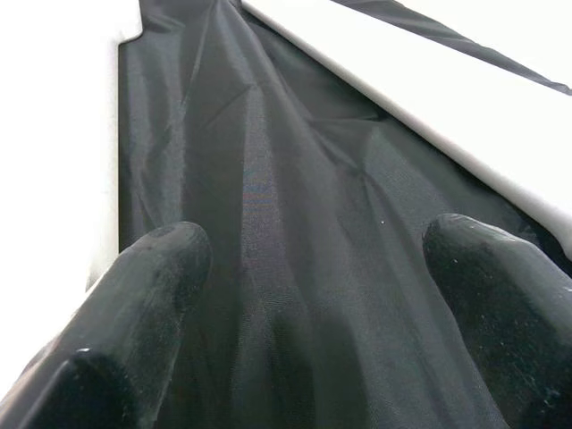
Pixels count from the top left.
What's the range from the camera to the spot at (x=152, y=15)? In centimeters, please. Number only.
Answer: 32.3
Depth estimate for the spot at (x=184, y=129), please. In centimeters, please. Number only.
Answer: 23.0
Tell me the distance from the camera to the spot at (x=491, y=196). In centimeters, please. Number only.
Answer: 18.4
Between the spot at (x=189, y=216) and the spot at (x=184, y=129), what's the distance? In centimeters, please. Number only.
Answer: 7.2
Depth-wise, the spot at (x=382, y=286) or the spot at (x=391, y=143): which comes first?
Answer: spot at (x=382, y=286)
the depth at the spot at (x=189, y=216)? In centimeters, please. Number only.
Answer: 18.7
